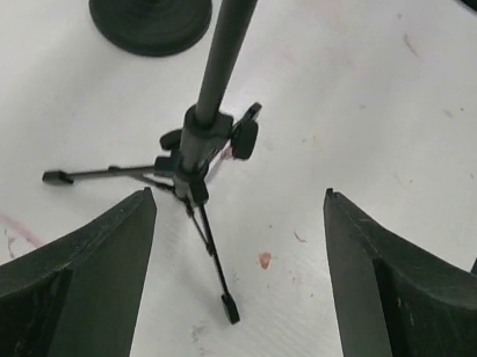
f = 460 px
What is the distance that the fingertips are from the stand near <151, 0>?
about 30.7 centimeters

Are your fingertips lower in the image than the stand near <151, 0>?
yes

